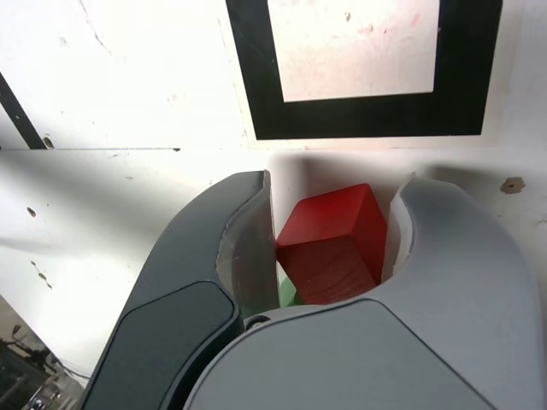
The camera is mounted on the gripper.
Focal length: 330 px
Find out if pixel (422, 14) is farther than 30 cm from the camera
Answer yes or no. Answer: No
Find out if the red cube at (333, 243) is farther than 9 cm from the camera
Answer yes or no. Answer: Yes
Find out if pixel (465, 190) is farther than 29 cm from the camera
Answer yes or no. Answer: No
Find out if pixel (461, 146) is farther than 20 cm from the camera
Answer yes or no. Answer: No
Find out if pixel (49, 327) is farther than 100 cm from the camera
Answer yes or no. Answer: No
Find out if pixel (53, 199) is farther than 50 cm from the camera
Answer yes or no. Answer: No
